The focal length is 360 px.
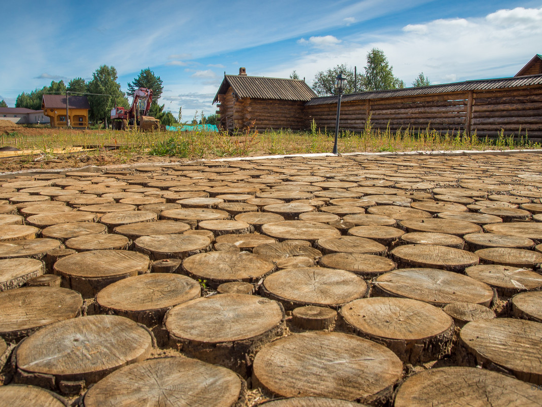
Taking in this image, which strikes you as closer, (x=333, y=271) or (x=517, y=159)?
(x=333, y=271)

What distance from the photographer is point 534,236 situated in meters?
1.95

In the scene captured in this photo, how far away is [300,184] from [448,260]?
2174 millimetres

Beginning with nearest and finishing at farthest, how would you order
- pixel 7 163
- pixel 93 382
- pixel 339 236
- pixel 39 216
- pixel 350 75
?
pixel 93 382
pixel 339 236
pixel 39 216
pixel 7 163
pixel 350 75

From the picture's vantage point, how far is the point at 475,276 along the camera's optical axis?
1.45m

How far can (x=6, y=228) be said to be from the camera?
1998 millimetres

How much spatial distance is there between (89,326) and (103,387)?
277 mm

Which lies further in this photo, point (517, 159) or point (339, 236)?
point (517, 159)

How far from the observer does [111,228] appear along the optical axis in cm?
210

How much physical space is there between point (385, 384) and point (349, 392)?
3.6 inches

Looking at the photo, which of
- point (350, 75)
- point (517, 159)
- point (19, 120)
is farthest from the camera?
point (19, 120)

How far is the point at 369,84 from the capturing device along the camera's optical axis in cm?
4268

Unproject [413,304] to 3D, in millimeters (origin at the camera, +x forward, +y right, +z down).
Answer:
(1195, 475, 335)

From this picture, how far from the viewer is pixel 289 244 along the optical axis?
1.82 m

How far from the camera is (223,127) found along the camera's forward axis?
1982 centimetres

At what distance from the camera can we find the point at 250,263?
1553 mm

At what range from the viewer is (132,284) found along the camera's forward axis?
4.45 feet

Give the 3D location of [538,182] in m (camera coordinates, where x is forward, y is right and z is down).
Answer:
(3.87, 2.91, -0.23)

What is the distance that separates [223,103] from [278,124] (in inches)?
152

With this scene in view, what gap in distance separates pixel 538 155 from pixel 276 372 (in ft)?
29.3

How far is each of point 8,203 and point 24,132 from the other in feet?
55.4

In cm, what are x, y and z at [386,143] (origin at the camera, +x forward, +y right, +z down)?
(909, 292, -152)

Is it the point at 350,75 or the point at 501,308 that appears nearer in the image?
the point at 501,308
